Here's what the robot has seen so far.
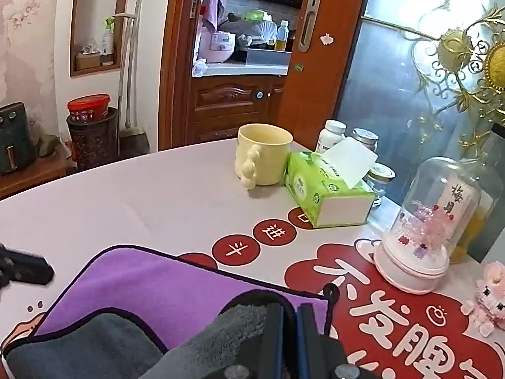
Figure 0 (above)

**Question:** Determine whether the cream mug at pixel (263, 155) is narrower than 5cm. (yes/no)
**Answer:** No.

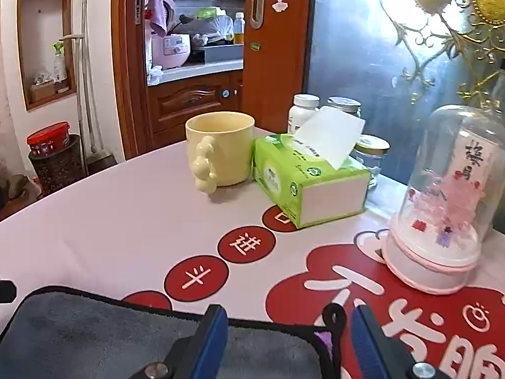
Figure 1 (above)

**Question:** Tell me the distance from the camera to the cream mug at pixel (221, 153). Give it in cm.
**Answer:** 35.8cm.

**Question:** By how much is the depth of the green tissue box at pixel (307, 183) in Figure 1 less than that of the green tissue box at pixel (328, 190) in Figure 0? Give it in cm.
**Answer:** 11.2cm.

